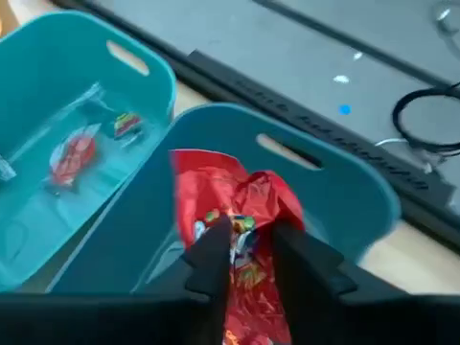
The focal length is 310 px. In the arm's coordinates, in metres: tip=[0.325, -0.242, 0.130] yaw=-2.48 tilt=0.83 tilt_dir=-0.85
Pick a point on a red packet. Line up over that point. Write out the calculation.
Red packet: pixel (236, 225)
Spot straight below the gripper: (251, 227)
Gap right in the image ≈ -0.005 m
Gap up in the image ≈ -0.001 m
Image right, in the arm's axes = (cos(yaw), sin(yaw)) = (cos(-2.48), sin(-2.48)) = (-0.789, -0.614)
Image up, in the arm's axes = (-sin(yaw), cos(yaw)) = (0.614, -0.789)
Move = gap right × image right + gap up × image up = -0.005 × (-0.789, -0.614) + (-0.001) × (0.614, -0.789) = (0.003, 0.004) m
Target = tip + move = (0.325, -0.242) + (0.003, 0.004) = (0.328, -0.238) m
Length of the move = √(0.003² + 0.004²) = 0.005 m
Already lined up (within 0.02 m)? 0.005 < 0.02, so yes
